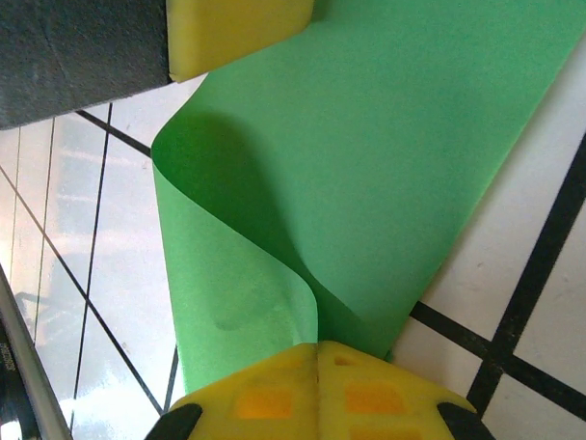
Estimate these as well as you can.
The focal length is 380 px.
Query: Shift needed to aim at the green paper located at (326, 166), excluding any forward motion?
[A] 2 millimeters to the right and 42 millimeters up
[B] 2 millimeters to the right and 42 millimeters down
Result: [A] 2 millimeters to the right and 42 millimeters up
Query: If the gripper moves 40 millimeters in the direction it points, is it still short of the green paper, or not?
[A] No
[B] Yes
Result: [A] No
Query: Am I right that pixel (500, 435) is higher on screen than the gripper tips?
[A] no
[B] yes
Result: [A] no
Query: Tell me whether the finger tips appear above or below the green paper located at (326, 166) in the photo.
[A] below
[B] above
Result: [A] below
